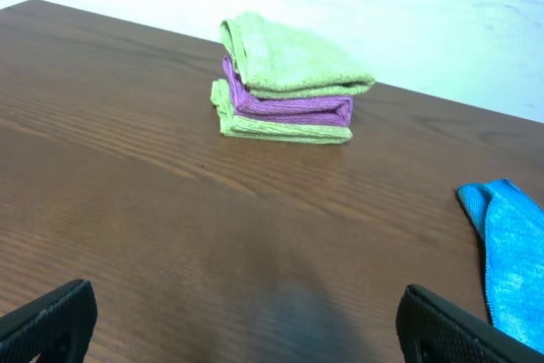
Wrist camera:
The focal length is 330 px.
To aim at the green cloth at pixel (x=290, y=65), where should the TCP go, across and up or down?
4.9cm right and 2.9cm up.
Lateral offset direction of the purple cloth at pixel (x=326, y=110) relative to the TCP: left or right?
Confirmed: right.
Project the fingertip-to-purple cloth at pixel (x=326, y=110) vector onto the approach axis: how long is it?
About 30.6cm, forward only.
